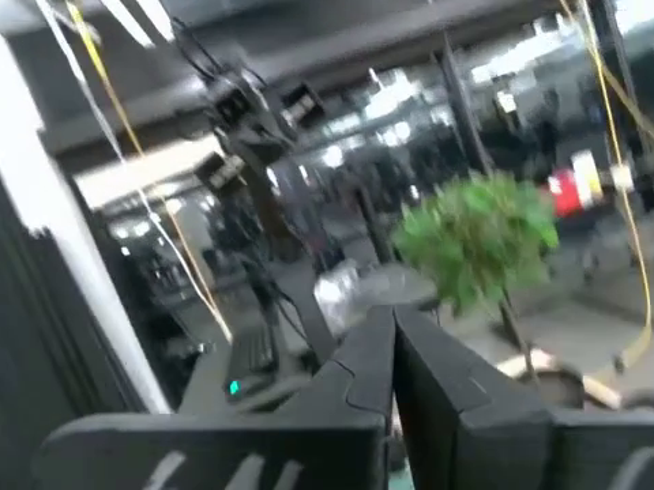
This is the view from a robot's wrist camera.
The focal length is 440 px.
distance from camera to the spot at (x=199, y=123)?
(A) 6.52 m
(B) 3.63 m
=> (B) 3.63 m
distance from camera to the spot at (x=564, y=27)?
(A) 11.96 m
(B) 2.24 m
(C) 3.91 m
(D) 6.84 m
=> (C) 3.91 m
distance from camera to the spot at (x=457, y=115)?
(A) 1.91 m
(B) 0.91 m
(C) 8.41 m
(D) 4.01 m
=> (D) 4.01 m
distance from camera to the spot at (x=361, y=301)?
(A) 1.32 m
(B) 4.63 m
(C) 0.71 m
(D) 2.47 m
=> (A) 1.32 m
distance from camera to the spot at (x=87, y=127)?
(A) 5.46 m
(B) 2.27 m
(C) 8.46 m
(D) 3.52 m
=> (D) 3.52 m
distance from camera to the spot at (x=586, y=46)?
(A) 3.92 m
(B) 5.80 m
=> (A) 3.92 m
